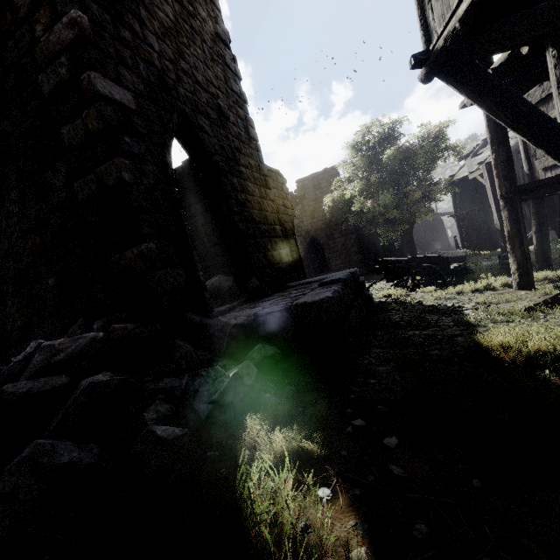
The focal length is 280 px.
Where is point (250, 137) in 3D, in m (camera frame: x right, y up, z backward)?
(-0.94, 4.54, -8.95)

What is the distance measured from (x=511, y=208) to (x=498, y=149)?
1.56 m

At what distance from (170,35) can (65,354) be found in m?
6.91

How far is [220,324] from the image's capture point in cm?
392

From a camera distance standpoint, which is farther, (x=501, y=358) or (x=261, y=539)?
(x=501, y=358)

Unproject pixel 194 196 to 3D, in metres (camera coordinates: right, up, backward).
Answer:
(-3.10, 3.03, -10.16)

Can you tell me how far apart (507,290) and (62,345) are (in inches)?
389

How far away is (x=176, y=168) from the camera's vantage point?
29.5ft

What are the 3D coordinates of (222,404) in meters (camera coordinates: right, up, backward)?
(-0.50, -1.09, -2.45)

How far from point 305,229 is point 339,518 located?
89.4 feet

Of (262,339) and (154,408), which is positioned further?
(262,339)

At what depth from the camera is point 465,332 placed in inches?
181

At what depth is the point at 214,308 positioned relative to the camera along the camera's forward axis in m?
5.83

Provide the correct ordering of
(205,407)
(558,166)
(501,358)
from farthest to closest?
(558,166), (501,358), (205,407)

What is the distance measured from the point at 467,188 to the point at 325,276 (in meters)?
23.6

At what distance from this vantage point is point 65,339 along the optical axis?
2.82m

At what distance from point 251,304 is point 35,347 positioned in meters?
3.24

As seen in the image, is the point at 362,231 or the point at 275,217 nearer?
the point at 275,217

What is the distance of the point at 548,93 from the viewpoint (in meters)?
8.02

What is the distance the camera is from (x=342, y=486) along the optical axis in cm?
163

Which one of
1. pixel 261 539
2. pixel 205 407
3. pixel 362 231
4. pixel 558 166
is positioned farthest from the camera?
pixel 362 231

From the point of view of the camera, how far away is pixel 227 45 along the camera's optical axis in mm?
8898

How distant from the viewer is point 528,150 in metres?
9.28
